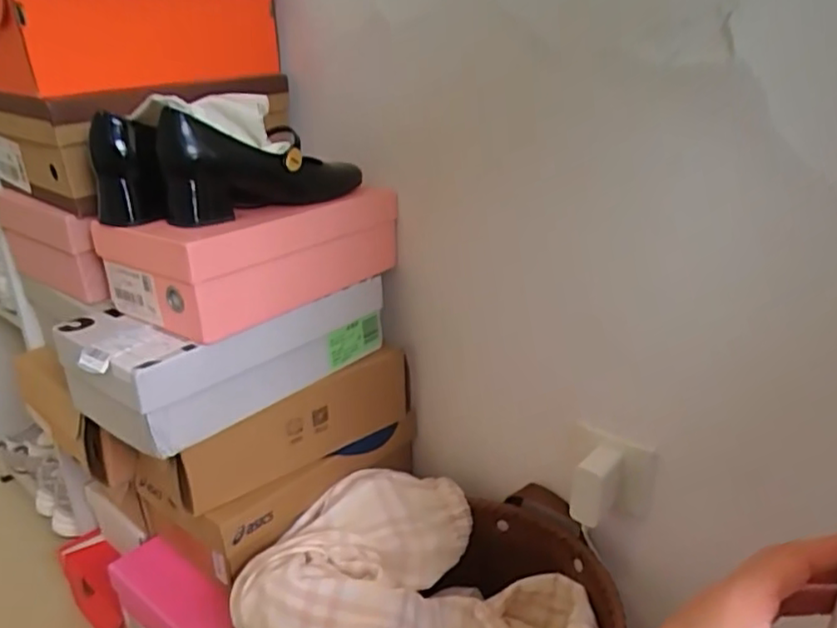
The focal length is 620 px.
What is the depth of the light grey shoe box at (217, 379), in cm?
68.4
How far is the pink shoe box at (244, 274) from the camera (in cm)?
68.3
